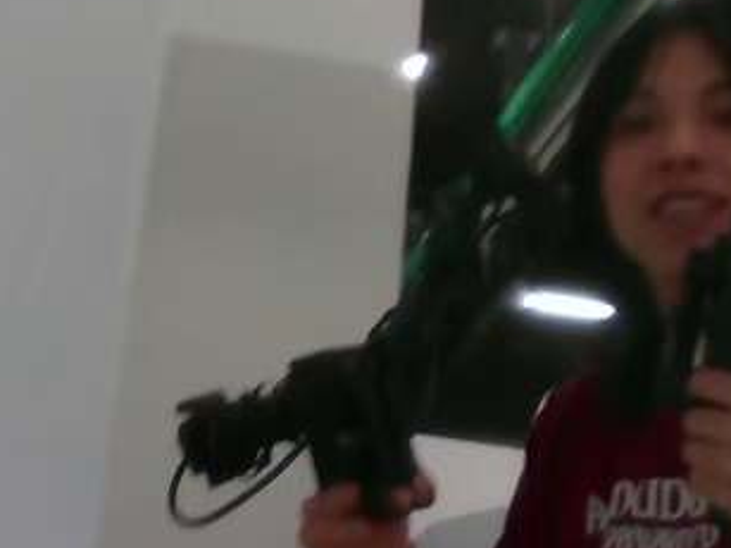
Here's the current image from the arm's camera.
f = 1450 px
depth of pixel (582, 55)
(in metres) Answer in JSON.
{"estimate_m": 5.5}
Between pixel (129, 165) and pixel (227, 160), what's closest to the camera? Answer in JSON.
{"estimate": "pixel (129, 165)"}
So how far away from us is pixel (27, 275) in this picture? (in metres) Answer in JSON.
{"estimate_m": 0.8}
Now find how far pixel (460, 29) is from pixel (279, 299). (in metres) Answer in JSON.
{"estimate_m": 5.1}
